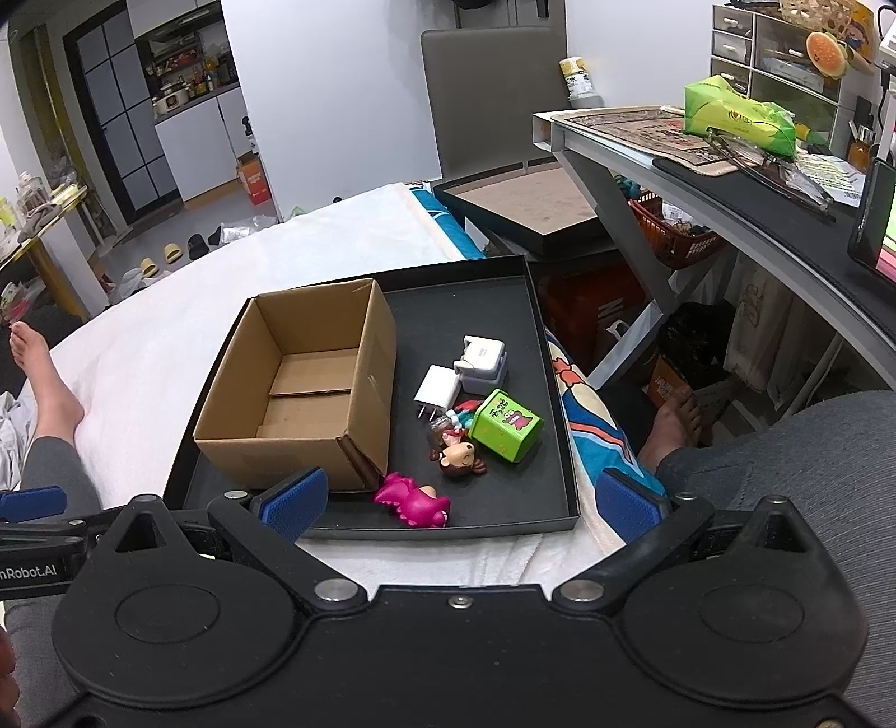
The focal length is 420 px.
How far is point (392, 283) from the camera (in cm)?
54.0
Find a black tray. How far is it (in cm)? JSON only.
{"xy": [513, 322], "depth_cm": 48.6}
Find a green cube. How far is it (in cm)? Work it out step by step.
Location: (505, 426)
Edges: (477, 408), (531, 446)
Span in the image = √((531 - 477)² + (446 - 408)²) = 66 px
True span ≈ 5.7 cm
Distance = focal length × true span / span in the image = 420 × 5.7 / 66 = 36.3 cm
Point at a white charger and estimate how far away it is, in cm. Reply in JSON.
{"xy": [482, 364], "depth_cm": 39.5}
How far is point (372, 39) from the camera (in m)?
1.229
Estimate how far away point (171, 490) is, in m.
0.350
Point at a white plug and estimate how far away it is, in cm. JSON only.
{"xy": [435, 390], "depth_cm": 41.2}
